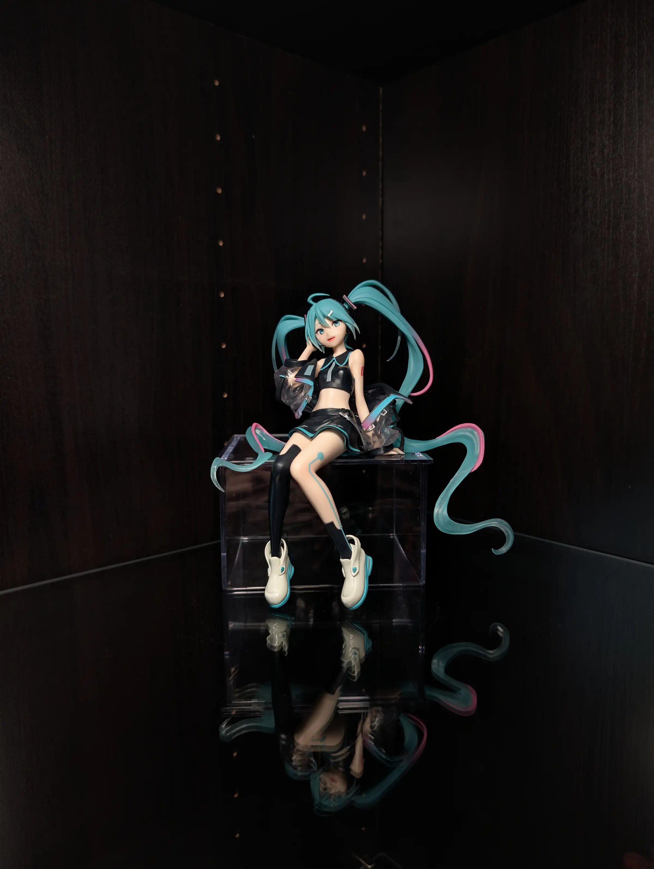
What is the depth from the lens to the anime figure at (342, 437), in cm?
31.5
